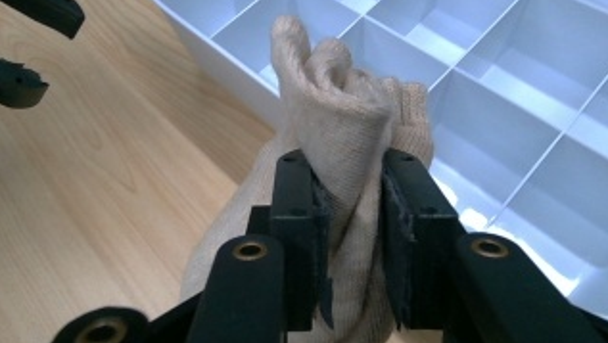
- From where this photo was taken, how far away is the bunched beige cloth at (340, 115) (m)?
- 0.081 meters
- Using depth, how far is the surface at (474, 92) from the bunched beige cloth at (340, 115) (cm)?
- 16.0 centimeters
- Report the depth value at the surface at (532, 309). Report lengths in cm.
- 5.3 centimeters
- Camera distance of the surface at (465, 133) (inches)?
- 9.8 inches
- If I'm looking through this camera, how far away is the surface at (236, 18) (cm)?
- 25.1 centimeters
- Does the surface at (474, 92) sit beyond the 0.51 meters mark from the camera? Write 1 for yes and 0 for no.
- 0
